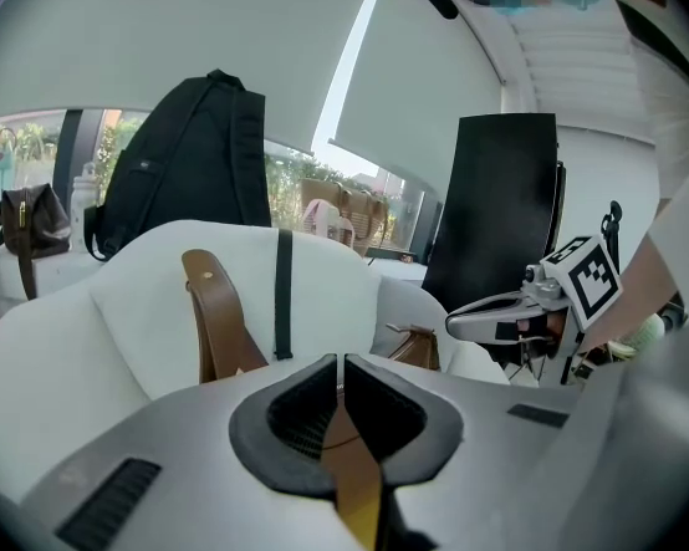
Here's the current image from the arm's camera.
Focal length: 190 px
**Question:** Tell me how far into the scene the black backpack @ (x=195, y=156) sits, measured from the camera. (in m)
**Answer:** It's about 0.267 metres away.

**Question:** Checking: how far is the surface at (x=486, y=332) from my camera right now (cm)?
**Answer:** 16.5 centimetres, roughly.

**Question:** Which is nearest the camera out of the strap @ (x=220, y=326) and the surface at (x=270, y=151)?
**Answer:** Looks like the strap @ (x=220, y=326).

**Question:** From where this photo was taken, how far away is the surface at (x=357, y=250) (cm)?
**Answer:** 65.2 centimetres or so.

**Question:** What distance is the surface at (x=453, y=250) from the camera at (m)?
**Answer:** The camera is 0.585 metres from the surface at (x=453, y=250).

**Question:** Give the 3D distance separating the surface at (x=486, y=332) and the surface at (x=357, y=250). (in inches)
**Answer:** About 20.4 inches.

